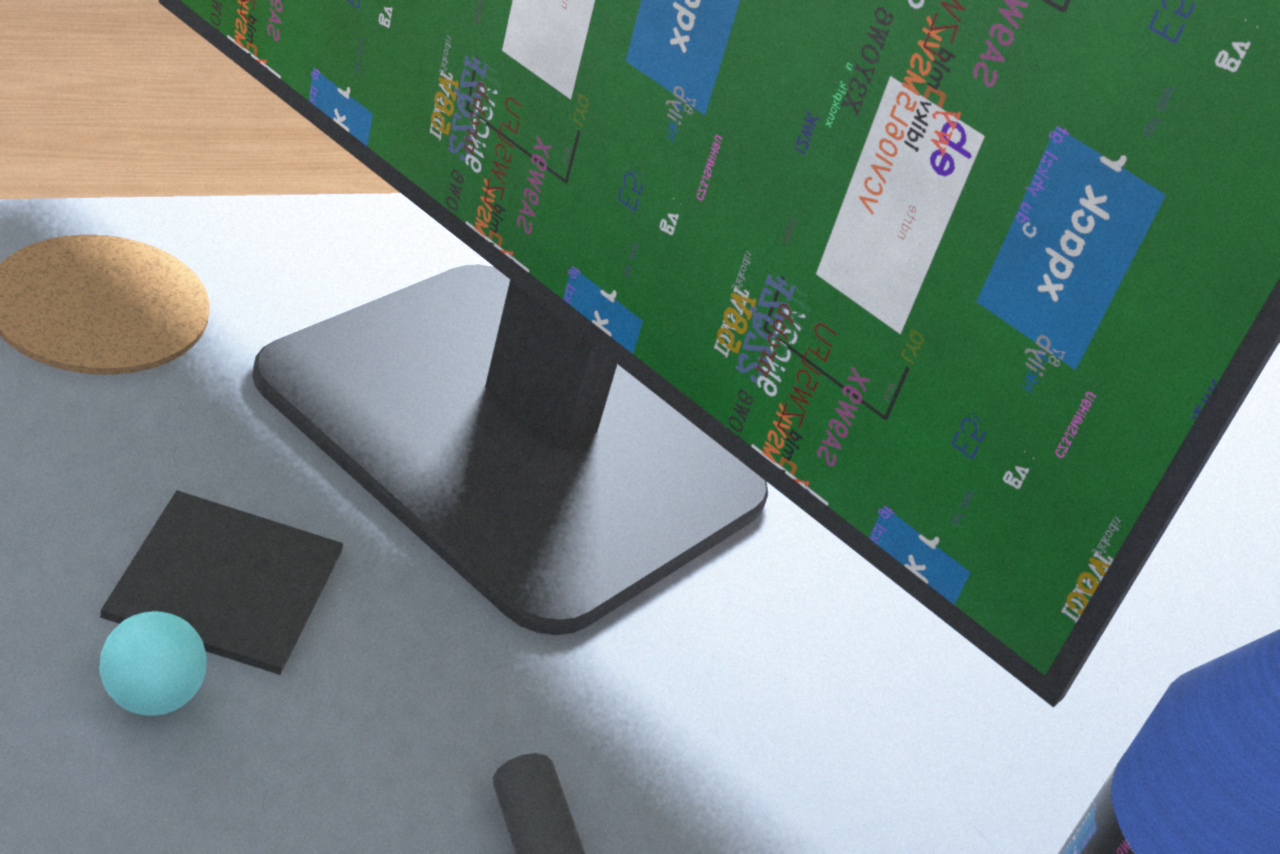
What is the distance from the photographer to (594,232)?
751 millimetres

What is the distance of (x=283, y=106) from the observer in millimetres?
2183

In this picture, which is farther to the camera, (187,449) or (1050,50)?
(187,449)

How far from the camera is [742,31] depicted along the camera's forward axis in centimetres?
65.7

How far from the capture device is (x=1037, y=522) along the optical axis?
648mm

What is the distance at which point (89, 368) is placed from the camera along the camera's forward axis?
81.1cm

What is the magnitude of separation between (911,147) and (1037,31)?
2.66 inches

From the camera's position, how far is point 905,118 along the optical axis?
0.62m

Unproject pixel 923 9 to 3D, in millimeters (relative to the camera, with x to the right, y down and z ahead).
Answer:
(98, -144, 601)

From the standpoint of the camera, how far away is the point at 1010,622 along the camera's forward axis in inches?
26.55

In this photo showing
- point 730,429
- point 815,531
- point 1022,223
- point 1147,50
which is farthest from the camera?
point 815,531

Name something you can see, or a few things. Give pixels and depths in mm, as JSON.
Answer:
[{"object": "ball", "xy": [153, 663], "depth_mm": 653}, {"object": "coaster", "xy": [100, 304], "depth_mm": 846}]

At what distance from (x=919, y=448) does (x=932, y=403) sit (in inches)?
0.84

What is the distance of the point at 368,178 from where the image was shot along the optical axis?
6.919 ft

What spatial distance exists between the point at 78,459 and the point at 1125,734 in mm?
489

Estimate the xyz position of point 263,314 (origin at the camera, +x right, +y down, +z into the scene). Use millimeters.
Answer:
(-190, -57, 875)

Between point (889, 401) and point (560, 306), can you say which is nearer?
point (889, 401)

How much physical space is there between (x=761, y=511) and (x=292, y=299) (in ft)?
0.86
